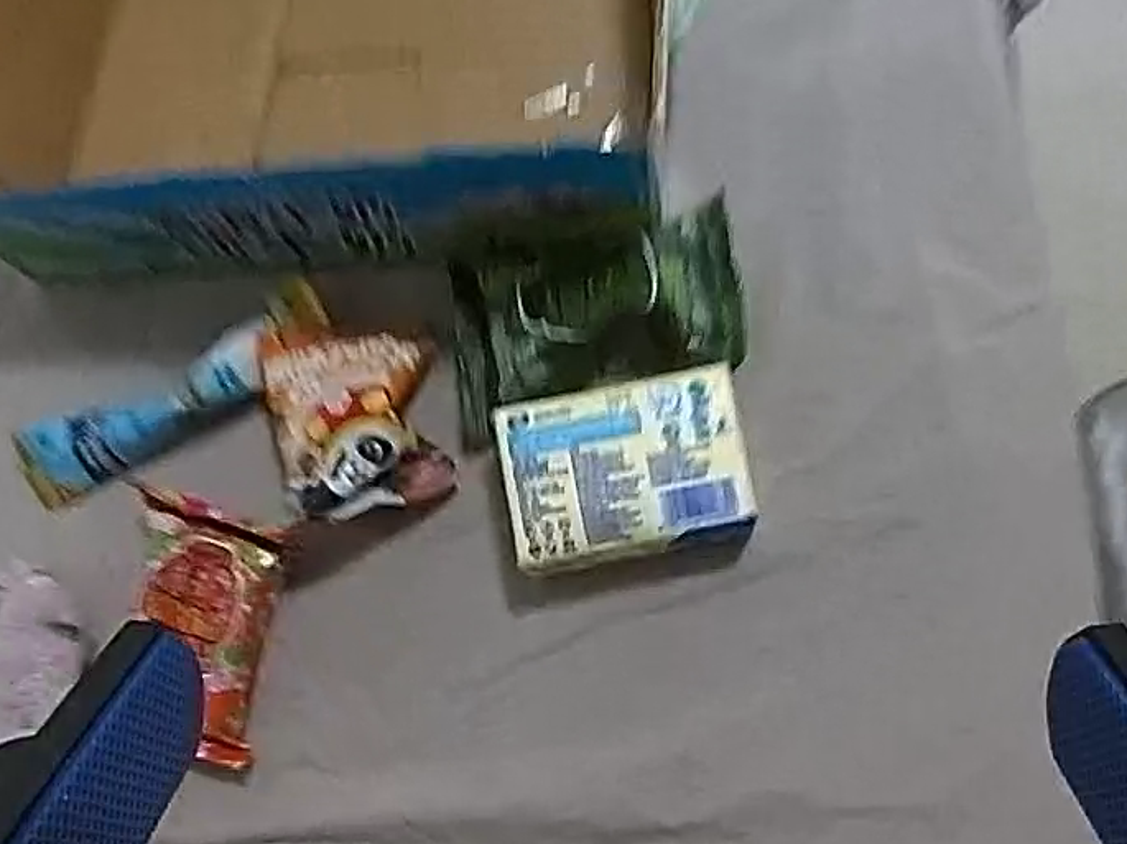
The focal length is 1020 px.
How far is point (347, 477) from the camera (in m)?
0.533
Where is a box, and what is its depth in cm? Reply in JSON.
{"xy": [627, 468], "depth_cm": 52.1}
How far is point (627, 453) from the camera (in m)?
0.524
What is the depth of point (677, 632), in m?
0.515
